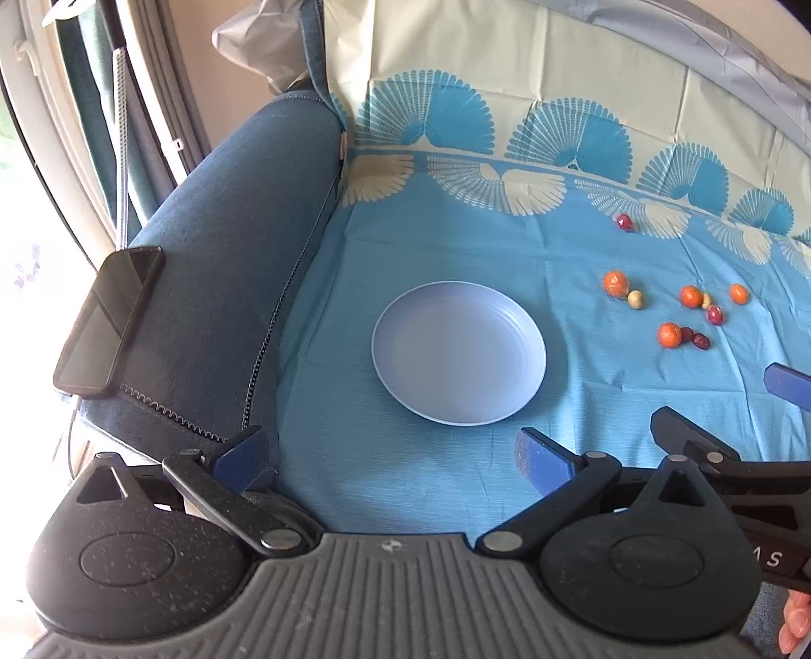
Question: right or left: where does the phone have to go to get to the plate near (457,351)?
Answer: right

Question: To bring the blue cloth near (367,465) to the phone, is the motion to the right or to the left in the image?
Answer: left

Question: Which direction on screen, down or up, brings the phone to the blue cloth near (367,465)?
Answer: down

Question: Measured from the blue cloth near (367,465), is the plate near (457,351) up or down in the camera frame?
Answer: up

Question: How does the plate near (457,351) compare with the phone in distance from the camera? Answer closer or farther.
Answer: farther

